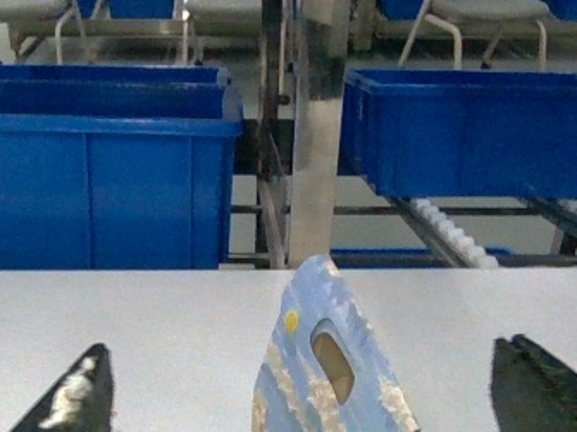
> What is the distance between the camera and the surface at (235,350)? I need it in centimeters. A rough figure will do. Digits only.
53
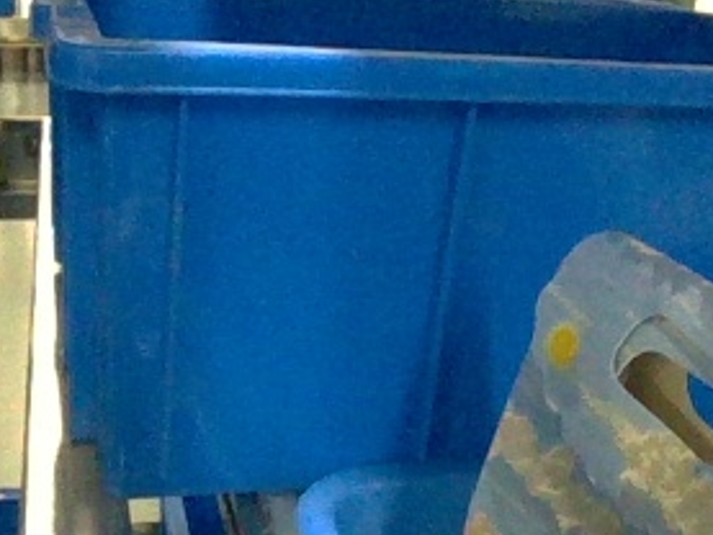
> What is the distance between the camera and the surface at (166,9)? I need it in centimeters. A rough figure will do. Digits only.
66
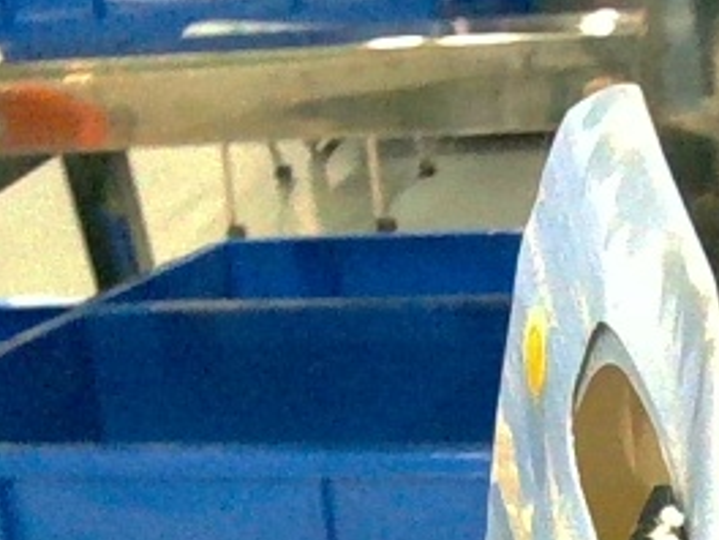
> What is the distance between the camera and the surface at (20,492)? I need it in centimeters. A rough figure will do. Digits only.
67
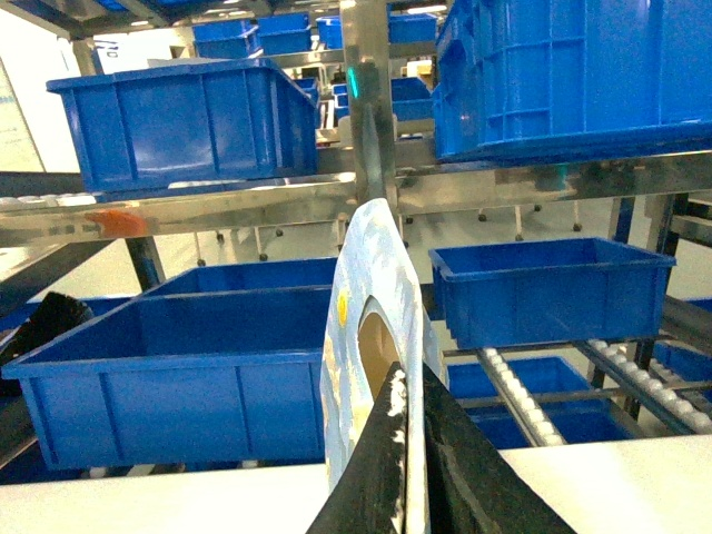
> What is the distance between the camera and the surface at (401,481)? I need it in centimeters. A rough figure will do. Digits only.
6
